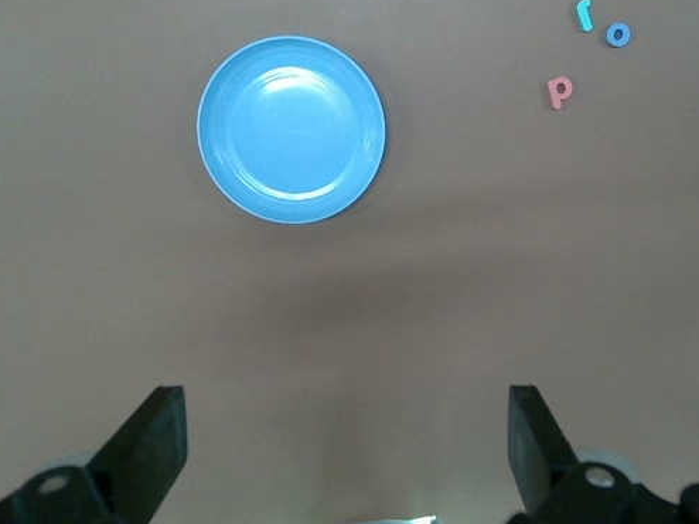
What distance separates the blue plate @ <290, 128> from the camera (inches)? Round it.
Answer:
23in
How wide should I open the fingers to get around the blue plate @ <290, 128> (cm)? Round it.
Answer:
20cm
